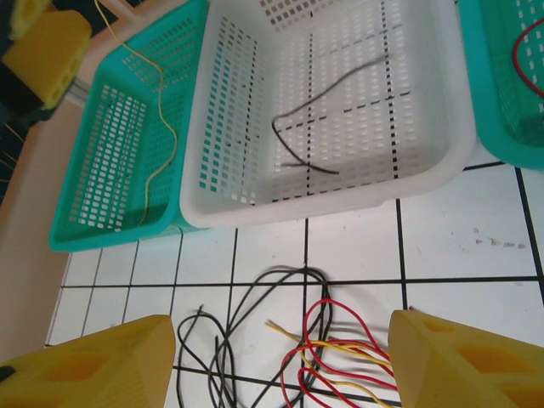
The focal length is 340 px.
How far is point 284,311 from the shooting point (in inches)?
14.08

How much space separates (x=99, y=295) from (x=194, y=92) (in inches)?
14.60

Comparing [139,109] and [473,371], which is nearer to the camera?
[473,371]

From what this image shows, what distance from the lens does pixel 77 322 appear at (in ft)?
1.82

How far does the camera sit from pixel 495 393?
5.5 centimetres

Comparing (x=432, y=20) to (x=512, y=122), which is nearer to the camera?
(x=512, y=122)

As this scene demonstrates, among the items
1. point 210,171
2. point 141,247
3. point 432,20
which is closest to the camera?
point 432,20

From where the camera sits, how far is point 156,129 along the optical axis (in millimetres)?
603

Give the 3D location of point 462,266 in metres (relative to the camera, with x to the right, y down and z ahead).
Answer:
(0.161, 0.050, 0.281)

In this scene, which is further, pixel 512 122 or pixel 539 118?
pixel 539 118

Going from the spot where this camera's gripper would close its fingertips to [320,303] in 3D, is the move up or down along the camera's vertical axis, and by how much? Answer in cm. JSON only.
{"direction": "down", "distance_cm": 5.5}

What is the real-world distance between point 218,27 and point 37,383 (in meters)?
0.45

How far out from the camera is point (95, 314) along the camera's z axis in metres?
0.53

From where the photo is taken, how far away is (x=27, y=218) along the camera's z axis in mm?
645

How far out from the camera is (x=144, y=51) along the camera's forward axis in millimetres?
553

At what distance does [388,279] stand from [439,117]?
153 mm

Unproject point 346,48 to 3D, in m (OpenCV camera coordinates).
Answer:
(0.095, -0.202, 0.425)

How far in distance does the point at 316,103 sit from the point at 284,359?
29.6 centimetres

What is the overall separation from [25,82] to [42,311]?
61.6 centimetres

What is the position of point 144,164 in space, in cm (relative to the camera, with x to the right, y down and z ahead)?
(-22.2, -7.5, 58.7)

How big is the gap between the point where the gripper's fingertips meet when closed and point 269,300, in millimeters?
287

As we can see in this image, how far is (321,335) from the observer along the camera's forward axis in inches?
12.68

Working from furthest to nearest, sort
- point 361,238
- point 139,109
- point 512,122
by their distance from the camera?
point 139,109 → point 361,238 → point 512,122

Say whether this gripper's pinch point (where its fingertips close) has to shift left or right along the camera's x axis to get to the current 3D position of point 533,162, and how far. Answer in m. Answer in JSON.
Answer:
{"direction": "right", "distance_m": 0.145}

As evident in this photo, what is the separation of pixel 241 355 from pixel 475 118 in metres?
0.31

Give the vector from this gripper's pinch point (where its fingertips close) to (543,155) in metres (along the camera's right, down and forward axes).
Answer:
(0.149, -0.064, 0.092)

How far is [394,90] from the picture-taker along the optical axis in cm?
36.5
